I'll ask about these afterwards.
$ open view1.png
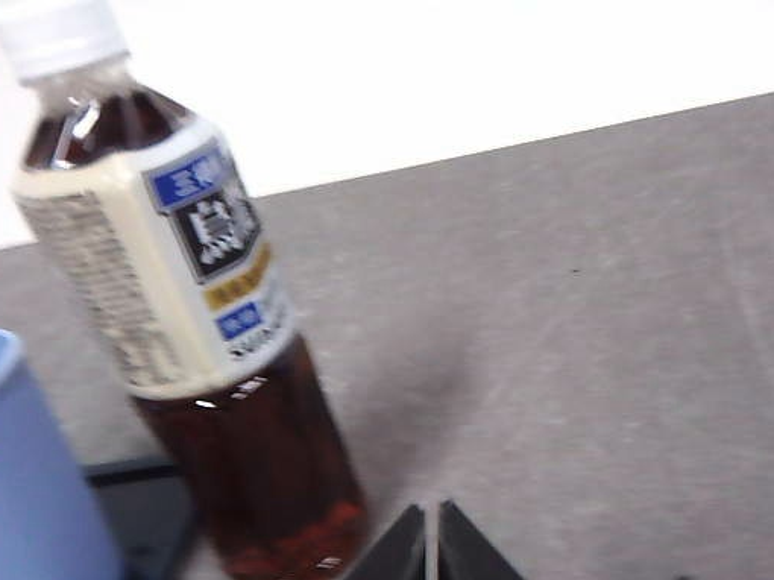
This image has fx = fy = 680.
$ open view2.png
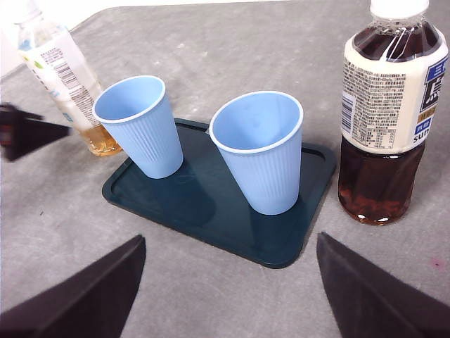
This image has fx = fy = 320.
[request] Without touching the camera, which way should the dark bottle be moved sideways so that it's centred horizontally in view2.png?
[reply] left
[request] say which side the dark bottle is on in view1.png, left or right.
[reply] left
